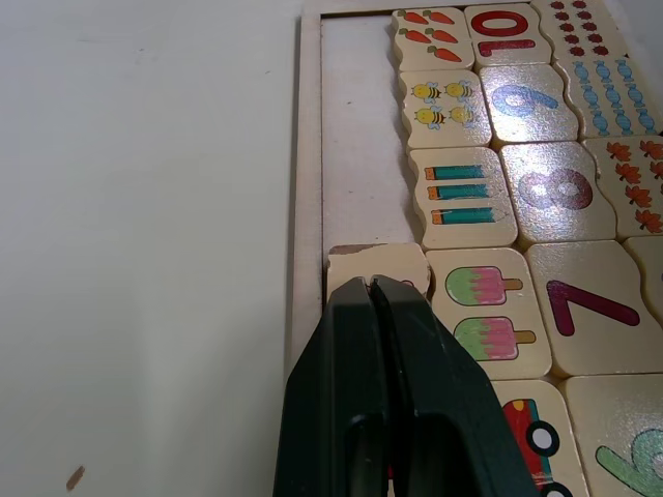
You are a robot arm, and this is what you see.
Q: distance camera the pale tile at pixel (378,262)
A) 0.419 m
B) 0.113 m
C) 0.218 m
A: B
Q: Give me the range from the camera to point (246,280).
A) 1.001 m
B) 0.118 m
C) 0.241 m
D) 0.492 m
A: B
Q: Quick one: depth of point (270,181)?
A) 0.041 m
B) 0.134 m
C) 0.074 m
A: B
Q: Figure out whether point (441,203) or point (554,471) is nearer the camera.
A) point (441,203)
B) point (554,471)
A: B
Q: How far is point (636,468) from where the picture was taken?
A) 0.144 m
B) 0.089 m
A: B
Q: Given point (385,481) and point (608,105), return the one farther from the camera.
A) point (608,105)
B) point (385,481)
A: A
